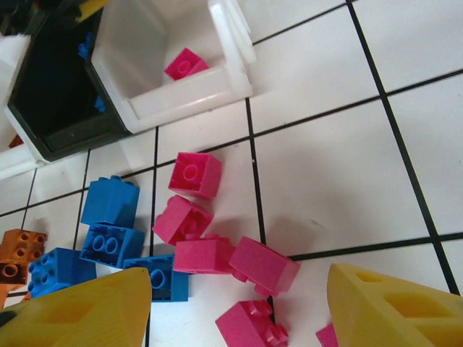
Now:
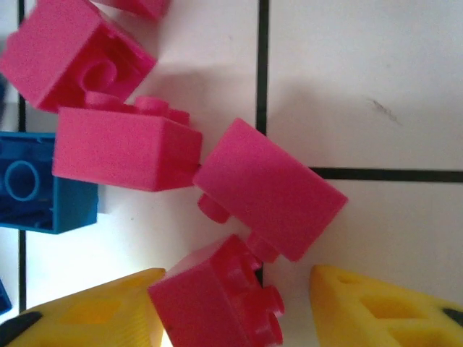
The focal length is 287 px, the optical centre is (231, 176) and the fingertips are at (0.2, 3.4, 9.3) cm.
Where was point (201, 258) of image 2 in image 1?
[236, 303]
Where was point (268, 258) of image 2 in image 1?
[266, 297]
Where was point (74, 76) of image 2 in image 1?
[180, 229]
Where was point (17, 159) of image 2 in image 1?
[155, 268]
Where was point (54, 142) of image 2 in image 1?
[173, 257]
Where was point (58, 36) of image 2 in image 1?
[175, 215]
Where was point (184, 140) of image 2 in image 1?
[226, 249]
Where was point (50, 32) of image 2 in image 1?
[172, 214]
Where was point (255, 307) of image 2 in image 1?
[265, 326]
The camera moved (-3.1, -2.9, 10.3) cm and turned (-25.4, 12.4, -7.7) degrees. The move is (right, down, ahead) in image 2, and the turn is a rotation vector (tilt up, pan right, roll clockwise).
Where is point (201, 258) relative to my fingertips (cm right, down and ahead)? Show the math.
In image 1: (236, 303)
Lens distortion: small
Without the rotation = (236, 303) rotated by (25.4, -12.4, 7.7) degrees = (167, 165)
Disparity in y = 165 - 258 = -93 px
Pixels from centre = 165 - 176 = -11 px
Depth = (focal length × move down - pixels from centre × move ahead) / disparity = (287 × (-2.9) - (-11) × 10.3) / (-93) = (-832.3 - (-113.3)) / (-93) = -719 / (-93) = 7.7 cm
Right of the camera = (x - centre x) × depth / focal length = (201 - 231) × 7.7 / 287 = -0.8 cm
Down from the camera = (y - centre y) × depth / focal length = (258 - 176) × 7.7 / 287 = 2.2 cm
From the fingertips = (right, down, depth) - fingertips = (-0.8, 2.2, 7.7) - (0.2, 3.4, 9.3) = (-1.0, -1.2, -1.6) cm
Between the fingers? no
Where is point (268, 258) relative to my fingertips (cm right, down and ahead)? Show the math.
In image 1: (266, 297)
Lens distortion: small
Without the rotation = (266, 297) rotated by (25.4, -12.4, 7.7) degrees = (196, 162)
Disparity in y = 162 - 258 = -96 px
Pixels from centre = 162 - 176 = -14 px
Depth = (focal length × move down - pixels from centre × move ahead) / disparity = (287 × (-2.9) - (-14) × 10.3) / (-96) = (-832.3 - (-144.2)) / (-96) = -688.1 / (-96) = 7.2 cm
Right of the camera = (x - centre x) × depth / focal length = (268 - 231) × 7.2 / 287 = 0.9 cm
Down from the camera = (y - centre y) × depth / focal length = (258 - 176) × 7.2 / 287 = 2.1 cm
From the fingertips = (right, down, depth) - fingertips = (0.9, 2.1, 7.2) - (0.2, 3.4, 9.3) = (0.7, -1.3, -2.1) cm
Between the fingers? no
